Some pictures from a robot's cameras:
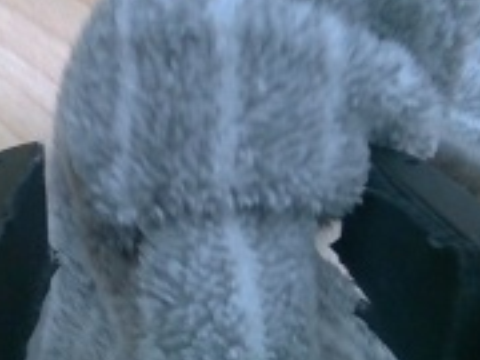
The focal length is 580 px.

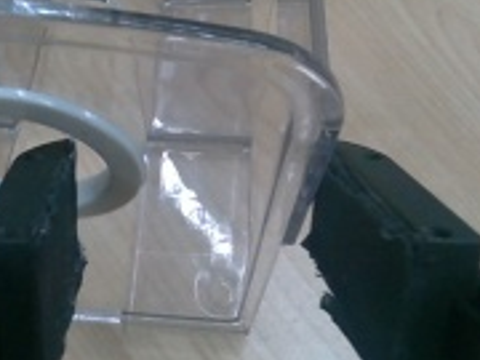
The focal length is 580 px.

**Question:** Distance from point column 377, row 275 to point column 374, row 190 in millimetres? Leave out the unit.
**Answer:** 12

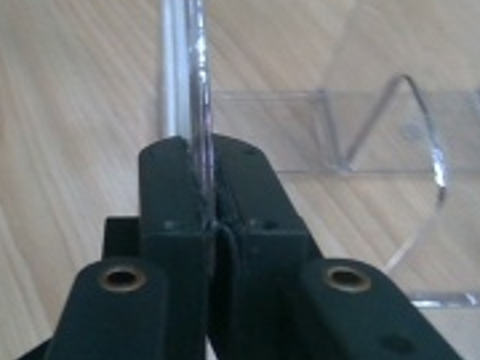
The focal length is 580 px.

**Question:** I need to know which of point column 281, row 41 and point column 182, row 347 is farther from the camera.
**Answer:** point column 281, row 41

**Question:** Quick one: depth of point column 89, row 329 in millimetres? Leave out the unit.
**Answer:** 61

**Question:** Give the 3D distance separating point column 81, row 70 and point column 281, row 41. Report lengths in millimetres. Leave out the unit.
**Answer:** 106

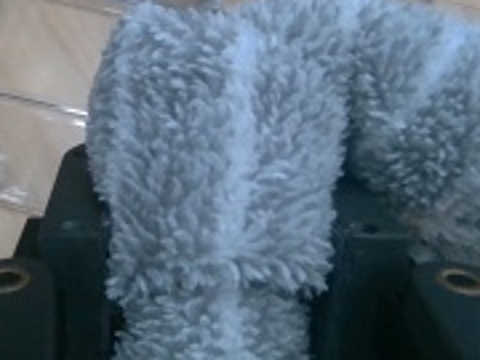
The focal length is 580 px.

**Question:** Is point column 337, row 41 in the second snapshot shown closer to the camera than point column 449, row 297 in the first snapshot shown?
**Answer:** no

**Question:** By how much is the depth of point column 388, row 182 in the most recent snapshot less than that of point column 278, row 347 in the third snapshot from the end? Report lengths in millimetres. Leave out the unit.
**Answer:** 110

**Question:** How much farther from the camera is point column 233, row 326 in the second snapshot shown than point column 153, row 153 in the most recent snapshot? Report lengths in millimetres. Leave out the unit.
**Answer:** 122

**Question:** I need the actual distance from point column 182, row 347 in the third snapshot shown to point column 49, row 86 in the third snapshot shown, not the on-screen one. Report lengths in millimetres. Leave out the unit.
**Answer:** 222

